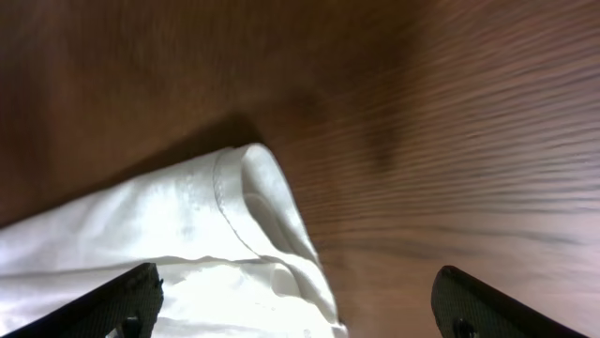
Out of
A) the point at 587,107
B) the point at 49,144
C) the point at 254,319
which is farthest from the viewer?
the point at 49,144

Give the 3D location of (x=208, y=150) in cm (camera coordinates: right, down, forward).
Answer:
(-4.6, -0.9, 15.9)

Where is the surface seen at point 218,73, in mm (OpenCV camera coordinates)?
(-36, -43, 138)

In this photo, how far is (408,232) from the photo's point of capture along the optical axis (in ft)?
0.44

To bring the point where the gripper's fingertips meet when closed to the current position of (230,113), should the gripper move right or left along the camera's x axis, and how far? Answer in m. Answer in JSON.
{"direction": "left", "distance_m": 0.032}

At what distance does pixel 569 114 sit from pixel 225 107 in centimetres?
13.1

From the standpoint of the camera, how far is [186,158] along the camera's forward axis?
0.17m

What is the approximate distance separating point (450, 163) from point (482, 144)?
0.01 m

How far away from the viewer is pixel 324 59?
0.12 metres

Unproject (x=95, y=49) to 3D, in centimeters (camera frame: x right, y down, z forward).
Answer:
(-10.7, -6.3, 16.0)

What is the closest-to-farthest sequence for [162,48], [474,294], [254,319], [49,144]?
[474,294] → [162,48] → [254,319] → [49,144]

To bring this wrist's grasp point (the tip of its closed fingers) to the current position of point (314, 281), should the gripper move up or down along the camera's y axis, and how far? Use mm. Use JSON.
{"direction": "down", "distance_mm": 26}

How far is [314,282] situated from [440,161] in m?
0.09

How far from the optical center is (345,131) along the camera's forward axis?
12.7 centimetres

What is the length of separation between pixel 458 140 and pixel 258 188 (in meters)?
0.09

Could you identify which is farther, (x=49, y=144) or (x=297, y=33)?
(x=49, y=144)

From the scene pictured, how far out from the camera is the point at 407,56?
0.353ft

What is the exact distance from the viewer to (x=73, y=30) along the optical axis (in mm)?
160

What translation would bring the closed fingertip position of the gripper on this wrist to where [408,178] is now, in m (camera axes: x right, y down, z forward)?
(0.046, -0.030, 0.031)

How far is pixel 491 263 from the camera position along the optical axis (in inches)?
4.97

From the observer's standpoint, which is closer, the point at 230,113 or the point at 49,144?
the point at 230,113

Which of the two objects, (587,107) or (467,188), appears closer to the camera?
(587,107)

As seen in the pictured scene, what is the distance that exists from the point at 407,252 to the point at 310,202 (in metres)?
0.05

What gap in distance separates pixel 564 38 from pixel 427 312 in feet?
0.41

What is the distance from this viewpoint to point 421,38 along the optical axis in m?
0.10

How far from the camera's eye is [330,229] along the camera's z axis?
15.0cm

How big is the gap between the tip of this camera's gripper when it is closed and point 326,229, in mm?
58
